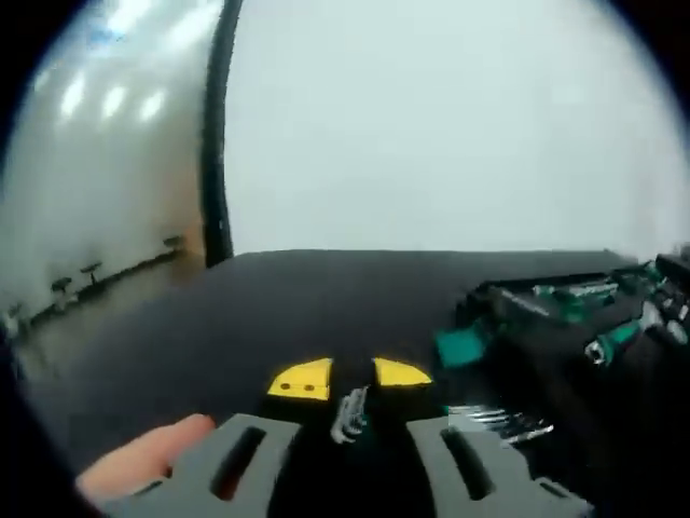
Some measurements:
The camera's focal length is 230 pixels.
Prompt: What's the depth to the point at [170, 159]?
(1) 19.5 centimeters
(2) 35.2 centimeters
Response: (2)

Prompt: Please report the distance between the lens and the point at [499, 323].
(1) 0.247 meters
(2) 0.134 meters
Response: (2)

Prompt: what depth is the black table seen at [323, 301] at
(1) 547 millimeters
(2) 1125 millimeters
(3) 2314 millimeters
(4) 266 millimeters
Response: (4)

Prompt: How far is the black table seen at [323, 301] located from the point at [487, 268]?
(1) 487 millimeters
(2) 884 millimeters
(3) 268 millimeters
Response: (3)

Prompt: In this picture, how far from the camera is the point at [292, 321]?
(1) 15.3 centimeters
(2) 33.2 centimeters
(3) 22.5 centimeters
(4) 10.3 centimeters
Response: (3)

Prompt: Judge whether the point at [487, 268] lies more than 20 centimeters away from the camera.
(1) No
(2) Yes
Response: (2)

